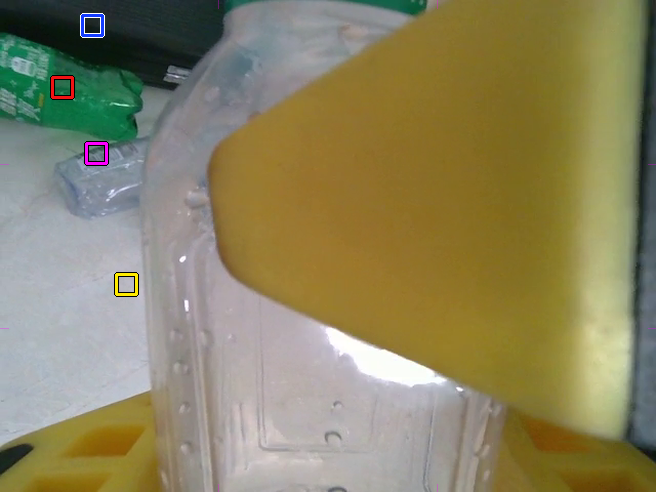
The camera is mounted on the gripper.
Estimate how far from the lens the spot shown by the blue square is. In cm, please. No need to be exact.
32

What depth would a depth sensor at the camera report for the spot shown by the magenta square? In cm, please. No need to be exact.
30

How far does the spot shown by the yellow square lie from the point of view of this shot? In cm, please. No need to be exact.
34

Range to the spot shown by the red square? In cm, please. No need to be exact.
30

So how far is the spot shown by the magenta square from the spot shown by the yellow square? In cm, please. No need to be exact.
11

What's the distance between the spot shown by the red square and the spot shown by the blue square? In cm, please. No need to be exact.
6

